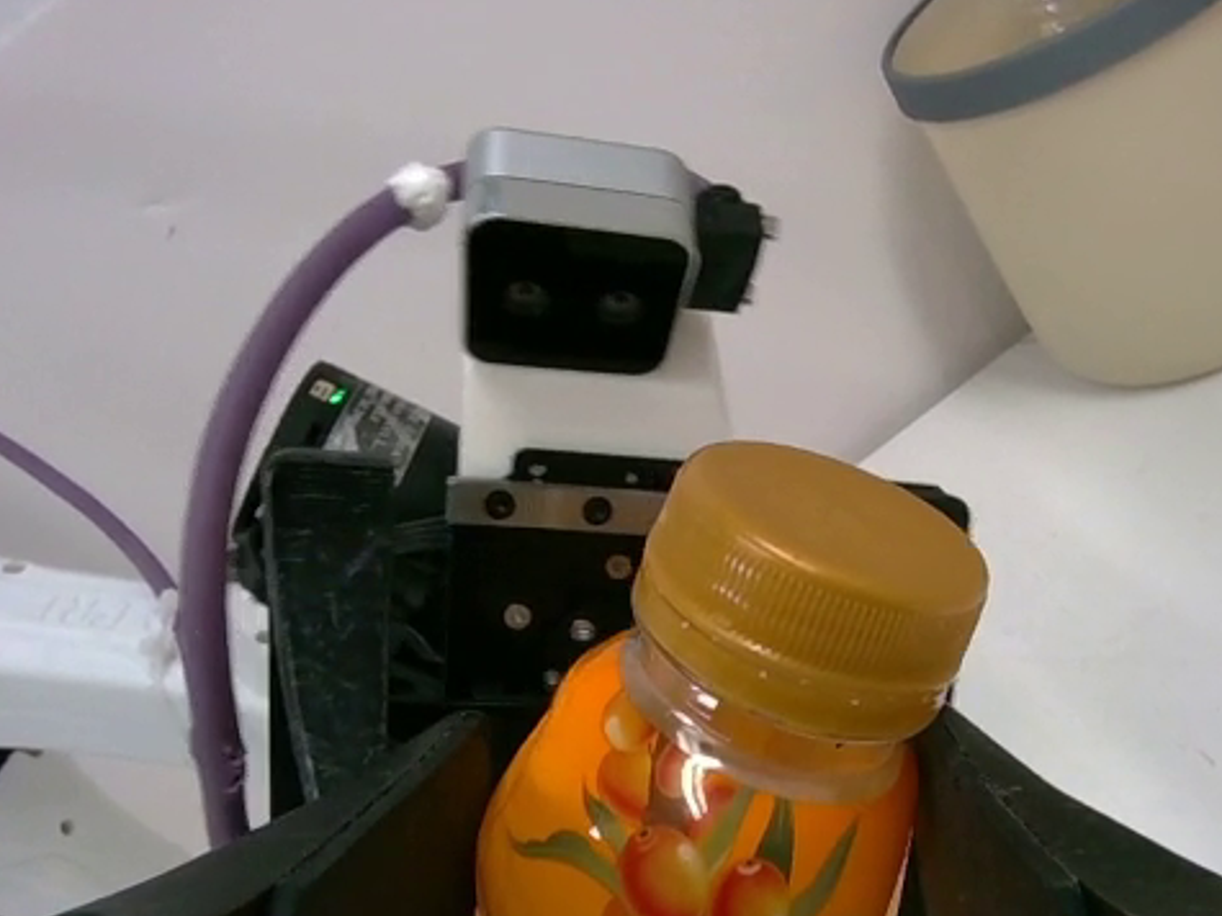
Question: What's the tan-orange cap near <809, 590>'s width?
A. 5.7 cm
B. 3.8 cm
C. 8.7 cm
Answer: B

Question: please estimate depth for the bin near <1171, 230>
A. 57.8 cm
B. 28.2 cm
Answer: A

